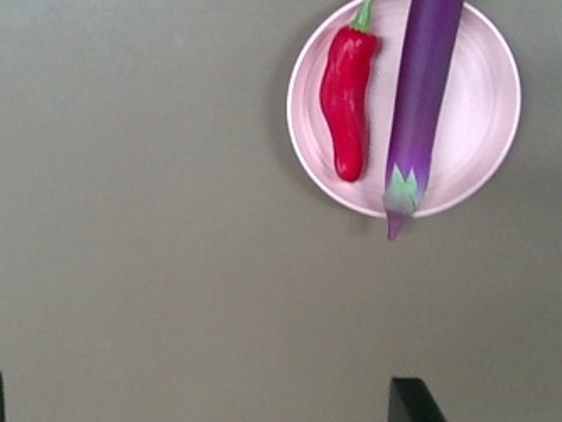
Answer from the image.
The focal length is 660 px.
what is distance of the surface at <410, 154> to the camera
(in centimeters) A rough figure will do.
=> 55 cm
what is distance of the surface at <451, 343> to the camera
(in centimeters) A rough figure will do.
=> 66 cm
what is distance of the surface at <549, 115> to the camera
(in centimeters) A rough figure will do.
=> 59 cm
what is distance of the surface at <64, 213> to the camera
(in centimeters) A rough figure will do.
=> 62 cm
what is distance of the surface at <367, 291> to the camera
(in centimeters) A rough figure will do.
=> 64 cm
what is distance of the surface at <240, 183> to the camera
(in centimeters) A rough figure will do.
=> 61 cm
